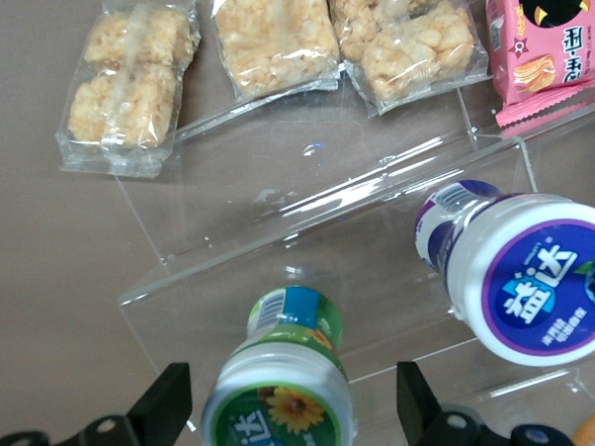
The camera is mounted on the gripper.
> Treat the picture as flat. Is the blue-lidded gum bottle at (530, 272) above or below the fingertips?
above
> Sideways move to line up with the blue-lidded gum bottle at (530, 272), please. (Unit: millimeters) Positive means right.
74
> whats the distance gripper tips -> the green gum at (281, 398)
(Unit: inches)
1.0
